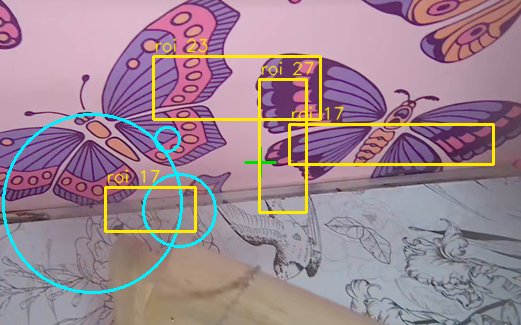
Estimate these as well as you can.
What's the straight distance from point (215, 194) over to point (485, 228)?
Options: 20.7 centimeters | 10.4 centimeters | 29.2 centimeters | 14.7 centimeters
29.2 centimeters
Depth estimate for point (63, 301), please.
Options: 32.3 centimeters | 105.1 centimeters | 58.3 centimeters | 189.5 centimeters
32.3 centimeters
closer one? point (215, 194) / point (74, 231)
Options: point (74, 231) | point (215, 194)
point (74, 231)
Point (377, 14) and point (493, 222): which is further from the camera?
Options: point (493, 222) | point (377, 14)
point (493, 222)
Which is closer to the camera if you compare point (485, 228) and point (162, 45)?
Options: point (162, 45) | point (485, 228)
point (162, 45)
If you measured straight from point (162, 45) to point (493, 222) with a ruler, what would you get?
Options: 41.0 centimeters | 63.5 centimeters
41.0 centimeters
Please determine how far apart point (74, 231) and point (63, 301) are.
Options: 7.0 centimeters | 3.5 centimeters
7.0 centimeters
